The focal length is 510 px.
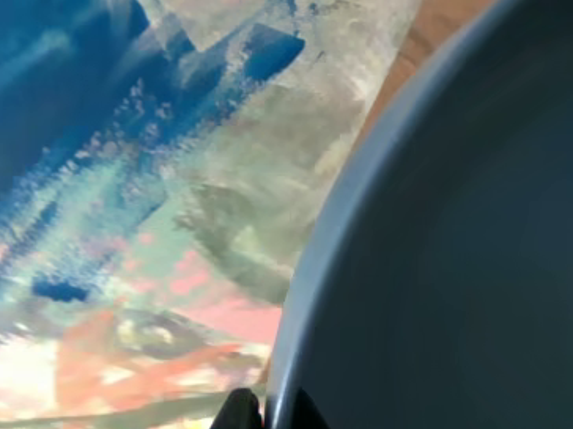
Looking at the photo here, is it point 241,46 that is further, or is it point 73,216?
point 73,216

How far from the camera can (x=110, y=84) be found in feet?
1.380

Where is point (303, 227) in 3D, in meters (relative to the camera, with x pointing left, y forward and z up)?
(-0.019, 0.617, -0.016)

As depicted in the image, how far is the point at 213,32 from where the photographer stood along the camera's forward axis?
16.61 inches

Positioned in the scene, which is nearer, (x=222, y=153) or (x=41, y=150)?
(x=41, y=150)

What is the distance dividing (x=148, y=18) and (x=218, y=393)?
622 mm

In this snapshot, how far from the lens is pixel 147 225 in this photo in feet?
1.755

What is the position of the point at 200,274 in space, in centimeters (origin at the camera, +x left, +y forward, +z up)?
(10.5, 61.5, -7.3)

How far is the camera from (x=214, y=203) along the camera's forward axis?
546mm

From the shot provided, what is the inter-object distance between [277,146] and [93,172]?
0.180 m

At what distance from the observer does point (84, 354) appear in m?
0.644

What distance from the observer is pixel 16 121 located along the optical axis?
1.359 feet

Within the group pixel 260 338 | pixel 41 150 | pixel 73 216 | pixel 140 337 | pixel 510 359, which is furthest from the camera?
pixel 260 338

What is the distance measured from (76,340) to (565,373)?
593 millimetres

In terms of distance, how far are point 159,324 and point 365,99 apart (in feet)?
1.249

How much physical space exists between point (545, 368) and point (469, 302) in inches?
1.33

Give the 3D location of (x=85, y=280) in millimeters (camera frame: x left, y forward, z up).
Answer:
(224, 560, -74)

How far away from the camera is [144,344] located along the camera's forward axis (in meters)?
0.673

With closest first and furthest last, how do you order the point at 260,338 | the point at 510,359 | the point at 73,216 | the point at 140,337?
the point at 510,359 → the point at 73,216 → the point at 140,337 → the point at 260,338

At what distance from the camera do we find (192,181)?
51.6 centimetres

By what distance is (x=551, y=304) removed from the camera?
0.474 ft

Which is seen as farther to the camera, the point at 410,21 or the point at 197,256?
the point at 197,256

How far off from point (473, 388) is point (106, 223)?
0.446 metres
